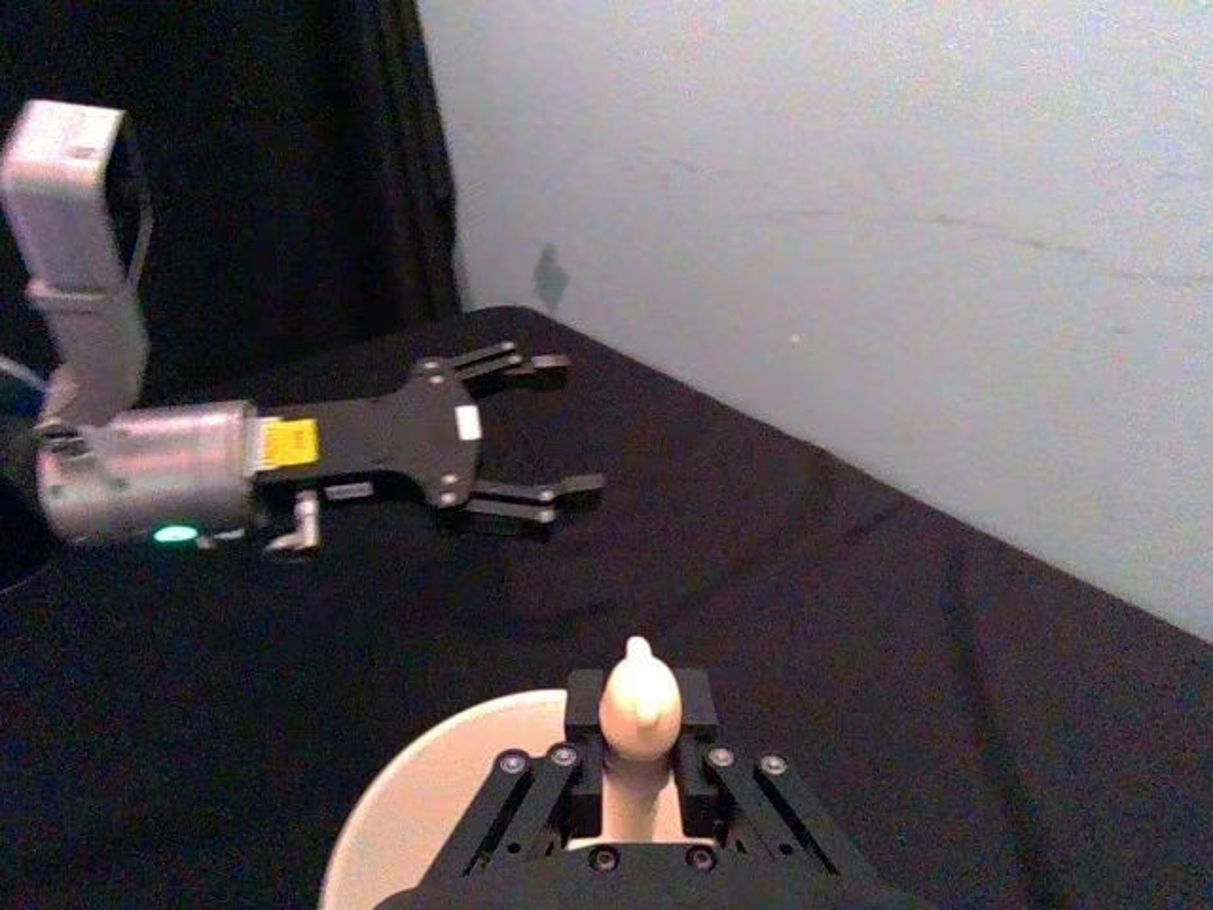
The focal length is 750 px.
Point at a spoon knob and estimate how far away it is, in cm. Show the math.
Pixel: (637, 700)
Endpoints: (599, 700), (681, 700)
Span in the image = 681 - 599 = 82 px
Real span ≈ 1.5 cm
Depth = focal length × real span / span in the image = 750 × 1.5 / 82 = 13.7 cm
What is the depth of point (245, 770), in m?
0.346
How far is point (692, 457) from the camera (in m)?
0.552
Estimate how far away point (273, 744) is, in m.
0.357
